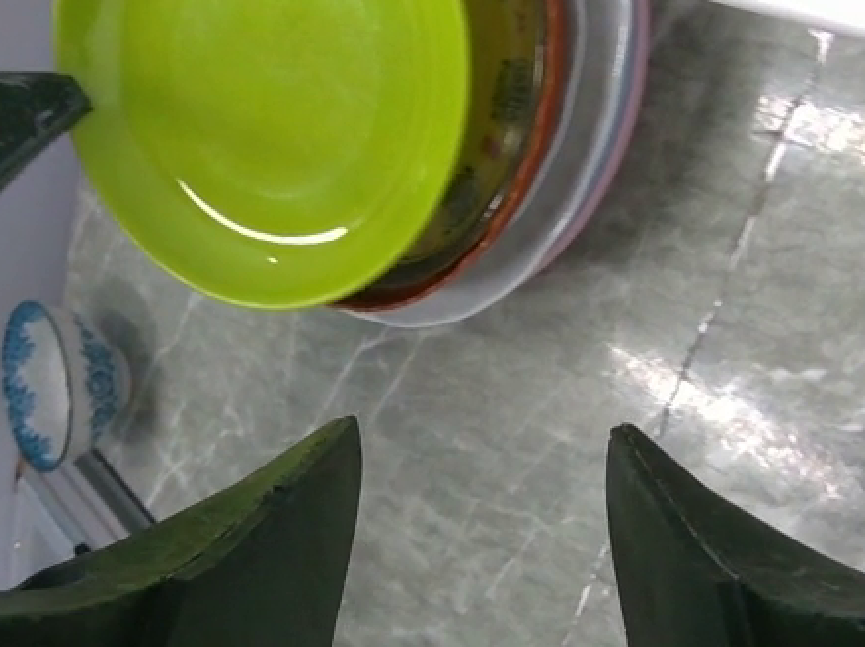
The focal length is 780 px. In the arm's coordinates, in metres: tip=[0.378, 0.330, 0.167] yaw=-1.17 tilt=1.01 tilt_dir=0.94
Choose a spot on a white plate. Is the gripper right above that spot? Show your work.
White plate: pixel (607, 6)
Going straight down, the gripper lands at: (776, 377)
Error right in the picture ≈ -0.030 m
Error up in the picture ≈ 0.113 m
Picture right, in the arm's axes = (cos(yaw), sin(yaw)) = (cos(-1.17), sin(-1.17)) = (0.390, -0.921)
Picture up, in the arm's axes = (-sin(yaw), cos(yaw)) = (0.921, 0.390)
Move = error right × picture right + error up × picture up = -0.030 × (0.390, -0.921) + 0.113 × (0.921, 0.390) = (0.092, 0.072) m
New position = tip + move = (0.378, 0.330) + (0.092, 0.072) = (0.470, 0.402) m
Distance to move = √(0.092² + 0.072²) = 0.117 m
Lined up (within 0.02 m)? 0.117 ≥ 0.02, so no
